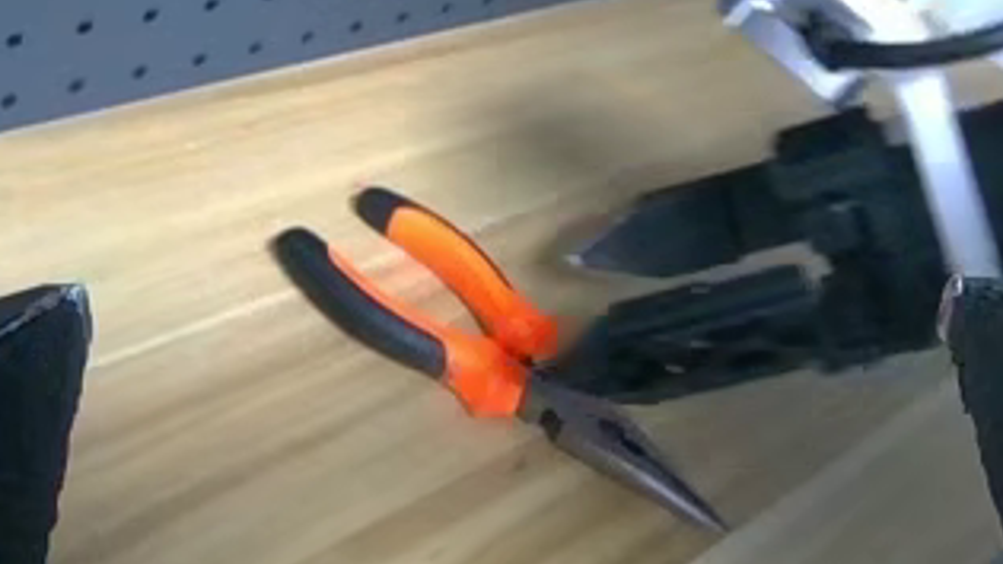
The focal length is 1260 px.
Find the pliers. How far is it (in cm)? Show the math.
Position in the image: (501, 374)
Edges: (479, 416), (543, 313)
Apparent span = √((543 - 479)² + (416 - 313)²) = 121 px
Real span ≈ 4.0 cm
Distance from the camera = focal length × real span / apparent span = 1260 × 4.0 / 121 = 41.7 cm
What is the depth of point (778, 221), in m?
0.354
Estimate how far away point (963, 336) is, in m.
0.106
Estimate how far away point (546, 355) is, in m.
0.397
